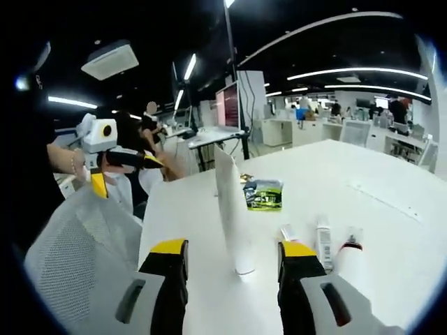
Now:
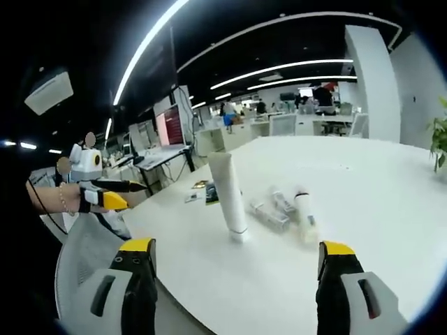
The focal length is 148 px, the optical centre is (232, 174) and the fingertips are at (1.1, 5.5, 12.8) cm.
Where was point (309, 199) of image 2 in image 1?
[359, 257]
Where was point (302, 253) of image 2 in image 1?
out of view
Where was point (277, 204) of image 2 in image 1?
[316, 246]
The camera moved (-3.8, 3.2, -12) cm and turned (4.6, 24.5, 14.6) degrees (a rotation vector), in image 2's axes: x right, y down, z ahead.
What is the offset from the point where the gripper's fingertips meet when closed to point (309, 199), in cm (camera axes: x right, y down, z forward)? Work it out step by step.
Same point in image 1: (359, 257)
Lens distortion: too large to triangulate
Depth ≈ 29.6 cm
Right of the camera ≈ 17.3 cm
Down from the camera ≈ 5.7 cm
Offset = (right, down, depth) - fingertips = (17.3, 5.7, 29.6) - (1.1, 5.5, 12.8) = (16.2, 0.2, 16.8) cm
Between the fingers? no
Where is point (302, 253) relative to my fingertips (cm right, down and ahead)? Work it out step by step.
Same point in image 1: out of view, so can't triangulate
Depth ≈ 21.8 cm
Right of the camera ≈ 12.9 cm
Down from the camera ≈ 14.4 cm
Offset = (right, down, depth) - fingertips = (12.9, 14.4, 21.8) - (1.1, 5.5, 12.8) = (11.8, 8.9, 9.0) cm
Between the fingers? no
